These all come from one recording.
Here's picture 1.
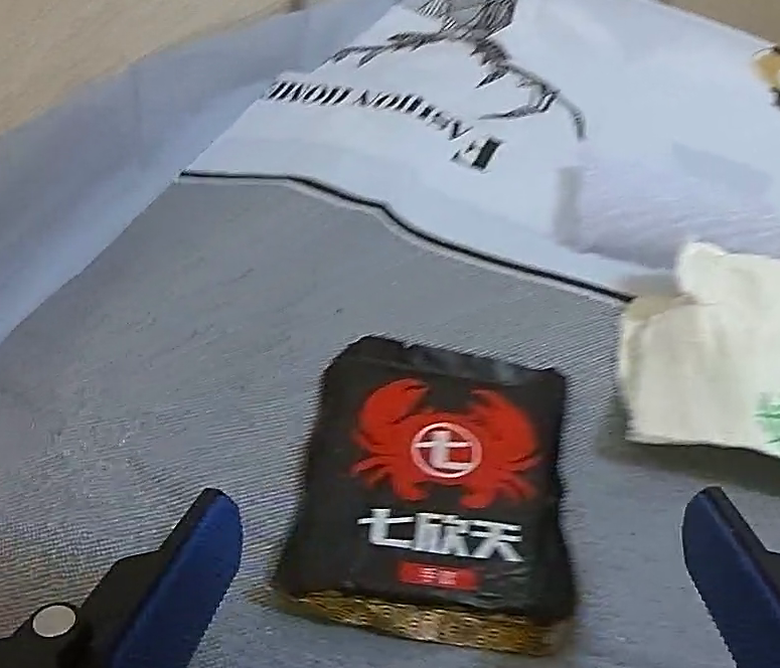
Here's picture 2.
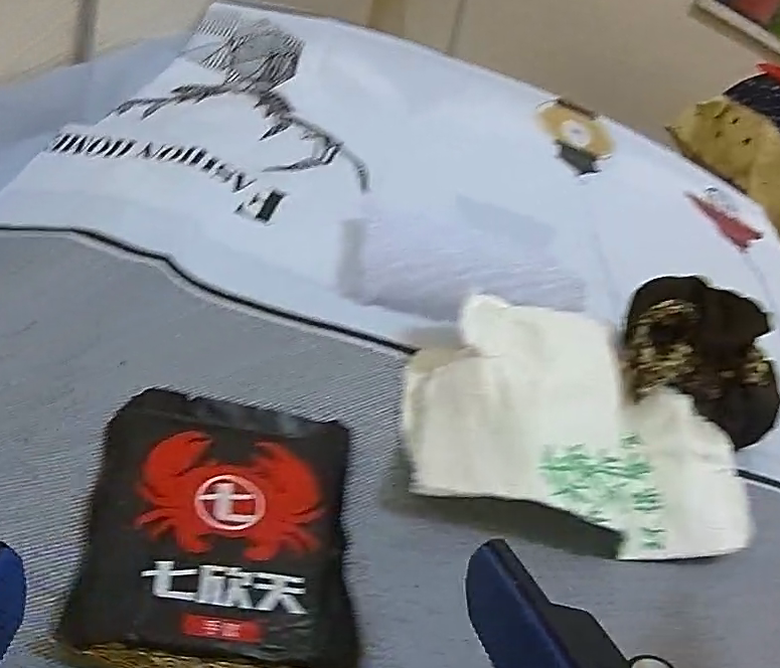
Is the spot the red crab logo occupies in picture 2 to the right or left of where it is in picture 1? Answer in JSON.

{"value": "left"}

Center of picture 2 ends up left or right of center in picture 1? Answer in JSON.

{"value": "right"}

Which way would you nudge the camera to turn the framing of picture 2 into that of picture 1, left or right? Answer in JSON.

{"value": "left"}

